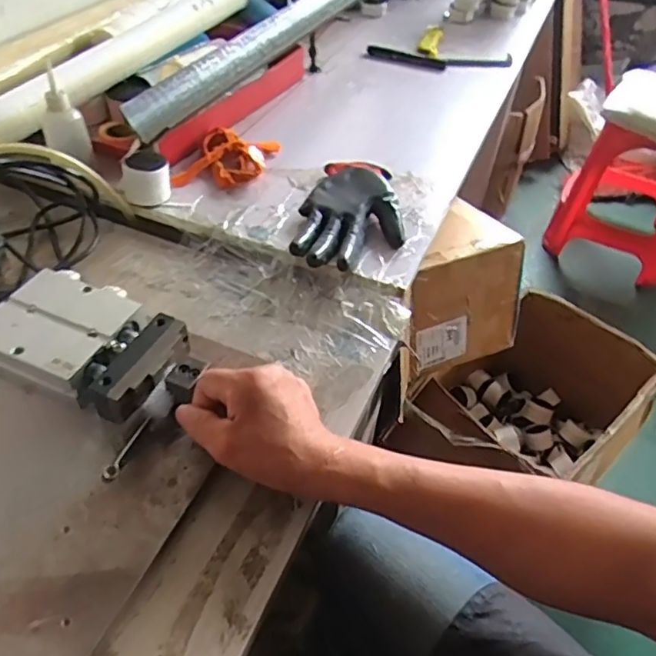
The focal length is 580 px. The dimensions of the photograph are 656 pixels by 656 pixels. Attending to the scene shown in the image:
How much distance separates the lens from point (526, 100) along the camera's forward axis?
2.02 meters

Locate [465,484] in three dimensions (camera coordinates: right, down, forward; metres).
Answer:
(0.095, 0.108, 0.398)

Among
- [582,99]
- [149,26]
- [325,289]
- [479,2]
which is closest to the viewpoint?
[325,289]

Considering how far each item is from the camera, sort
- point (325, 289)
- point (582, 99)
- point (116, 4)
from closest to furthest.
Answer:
point (325, 289) < point (116, 4) < point (582, 99)

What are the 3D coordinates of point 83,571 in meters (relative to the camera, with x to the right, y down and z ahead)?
(-0.165, 0.164, 0.387)

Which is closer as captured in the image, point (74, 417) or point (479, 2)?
point (74, 417)

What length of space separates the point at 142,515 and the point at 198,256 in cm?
30.7

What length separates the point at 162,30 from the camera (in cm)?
81.9

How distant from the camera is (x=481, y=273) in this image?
87.3 centimetres

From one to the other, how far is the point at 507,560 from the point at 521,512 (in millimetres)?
43

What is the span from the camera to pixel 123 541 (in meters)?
0.40

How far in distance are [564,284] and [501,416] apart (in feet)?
2.59

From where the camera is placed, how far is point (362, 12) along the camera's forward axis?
1.21 m

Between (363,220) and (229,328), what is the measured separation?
0.19 m

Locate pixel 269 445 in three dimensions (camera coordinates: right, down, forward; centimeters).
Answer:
(-4.1, 8.2, 39.9)

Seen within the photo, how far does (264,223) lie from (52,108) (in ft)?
0.88

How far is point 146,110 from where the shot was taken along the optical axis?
646 mm

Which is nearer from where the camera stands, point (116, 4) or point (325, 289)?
point (325, 289)

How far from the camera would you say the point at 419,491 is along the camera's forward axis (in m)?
0.40

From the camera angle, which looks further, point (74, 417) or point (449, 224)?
point (449, 224)

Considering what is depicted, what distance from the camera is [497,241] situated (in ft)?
2.93

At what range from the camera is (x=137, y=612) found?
0.38 metres

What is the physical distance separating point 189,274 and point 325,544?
0.31 m
